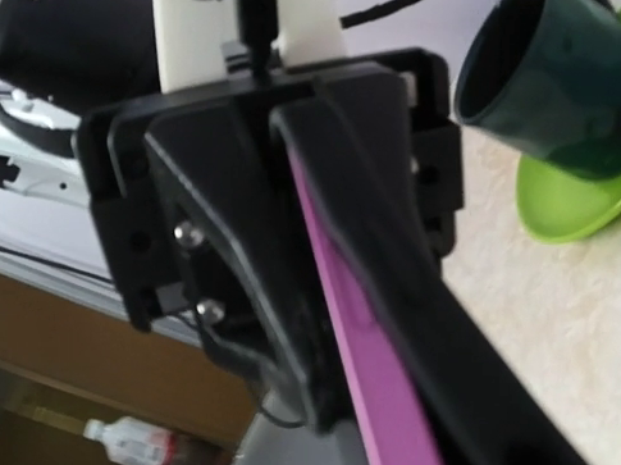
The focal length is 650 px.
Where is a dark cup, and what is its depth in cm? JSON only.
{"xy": [560, 81], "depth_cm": 28.7}
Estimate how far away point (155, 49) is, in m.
0.201
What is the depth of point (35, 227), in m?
0.756
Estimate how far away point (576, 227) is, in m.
0.341
